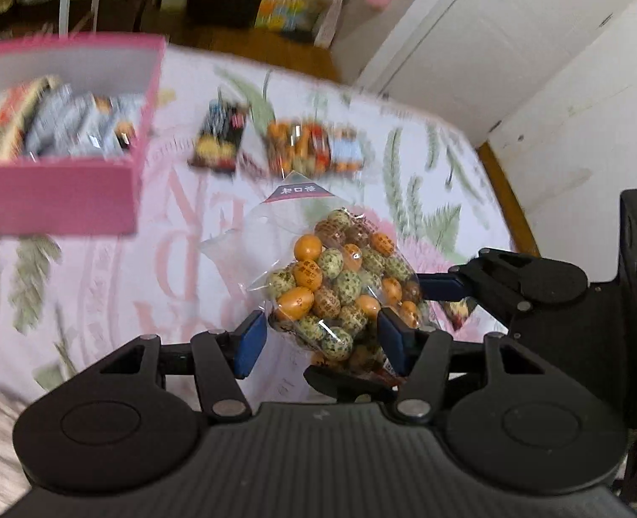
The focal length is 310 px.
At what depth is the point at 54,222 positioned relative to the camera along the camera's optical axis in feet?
0.703

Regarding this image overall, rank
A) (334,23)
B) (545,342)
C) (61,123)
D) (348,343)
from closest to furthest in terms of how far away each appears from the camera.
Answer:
(545,342) < (348,343) < (61,123) < (334,23)

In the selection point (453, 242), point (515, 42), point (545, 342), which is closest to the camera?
point (545, 342)

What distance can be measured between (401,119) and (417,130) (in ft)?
0.135

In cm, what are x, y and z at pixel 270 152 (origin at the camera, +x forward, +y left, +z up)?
(39.6, 6.3, 13.9)

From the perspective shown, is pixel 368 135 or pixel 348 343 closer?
pixel 348 343

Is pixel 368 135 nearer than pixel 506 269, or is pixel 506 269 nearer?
pixel 506 269

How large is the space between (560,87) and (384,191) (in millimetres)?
1739

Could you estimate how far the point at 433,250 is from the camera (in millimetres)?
454

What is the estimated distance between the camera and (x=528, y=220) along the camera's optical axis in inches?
60.36

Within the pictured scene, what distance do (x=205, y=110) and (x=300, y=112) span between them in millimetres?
155

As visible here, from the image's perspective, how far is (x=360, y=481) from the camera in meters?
0.043

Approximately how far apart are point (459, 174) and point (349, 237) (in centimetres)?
52.0

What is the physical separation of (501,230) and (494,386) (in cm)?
62.1

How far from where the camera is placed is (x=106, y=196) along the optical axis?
209 millimetres

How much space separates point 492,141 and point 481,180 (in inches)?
57.18

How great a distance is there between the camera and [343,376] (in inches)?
5.69

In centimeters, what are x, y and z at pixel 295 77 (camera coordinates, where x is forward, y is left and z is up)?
(51.7, 4.3, 33.7)

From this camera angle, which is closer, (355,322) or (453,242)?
(355,322)

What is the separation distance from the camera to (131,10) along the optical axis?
34.63 inches

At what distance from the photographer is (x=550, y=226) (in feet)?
4.578

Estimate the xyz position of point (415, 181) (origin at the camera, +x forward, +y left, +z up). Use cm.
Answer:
(50.7, -16.4, 13.0)

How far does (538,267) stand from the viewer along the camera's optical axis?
151 mm
